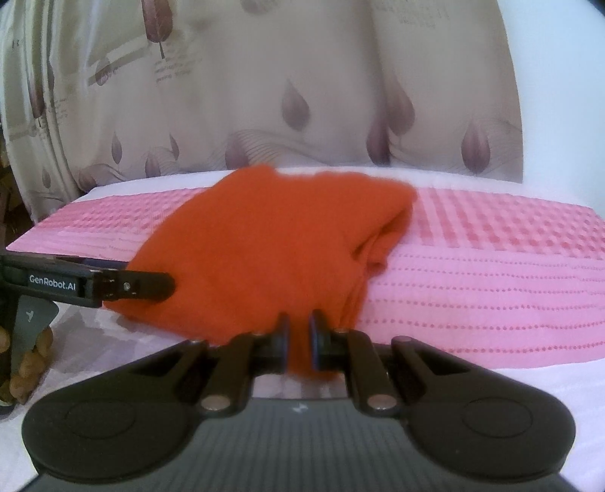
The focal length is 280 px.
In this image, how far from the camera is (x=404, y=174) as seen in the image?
1.294ft

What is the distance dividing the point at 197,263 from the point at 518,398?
18.3 centimetres

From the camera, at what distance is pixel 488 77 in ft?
0.971

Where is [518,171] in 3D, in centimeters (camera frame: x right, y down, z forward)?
(36.3, -13.9, 35.9)

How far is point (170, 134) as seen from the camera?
0.503 m

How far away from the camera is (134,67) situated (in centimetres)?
43.7

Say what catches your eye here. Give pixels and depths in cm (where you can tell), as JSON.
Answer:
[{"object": "pink checked bedcover", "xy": [492, 273], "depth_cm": 18.6}, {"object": "orange garment", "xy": [265, 246]}]

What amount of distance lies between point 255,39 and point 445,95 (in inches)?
12.80

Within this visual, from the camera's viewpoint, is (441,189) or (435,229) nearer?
(435,229)

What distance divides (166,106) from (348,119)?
1.218 ft

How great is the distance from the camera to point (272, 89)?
1.388ft

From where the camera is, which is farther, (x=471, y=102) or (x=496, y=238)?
(x=471, y=102)

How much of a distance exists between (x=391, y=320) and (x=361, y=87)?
0.373 metres

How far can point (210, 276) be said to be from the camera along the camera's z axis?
17.1 cm

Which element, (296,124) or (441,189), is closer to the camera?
(441,189)

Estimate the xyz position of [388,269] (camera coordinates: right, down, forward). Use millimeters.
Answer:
(65, 13, 212)

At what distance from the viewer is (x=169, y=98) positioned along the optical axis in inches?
17.86

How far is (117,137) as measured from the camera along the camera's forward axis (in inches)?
21.82
